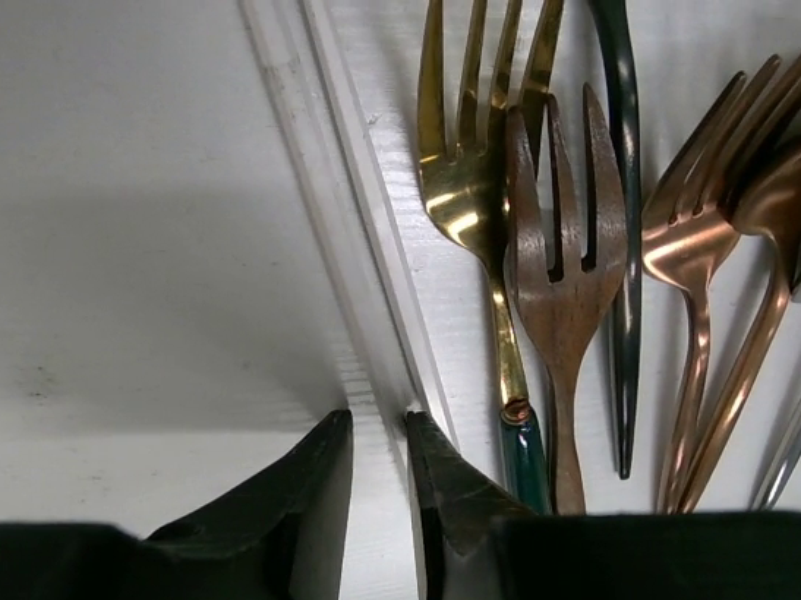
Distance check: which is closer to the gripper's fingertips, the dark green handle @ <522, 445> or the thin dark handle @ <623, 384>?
dark green handle

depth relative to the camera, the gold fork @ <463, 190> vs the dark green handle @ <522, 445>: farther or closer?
closer

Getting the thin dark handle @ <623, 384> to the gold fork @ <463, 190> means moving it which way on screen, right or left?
left

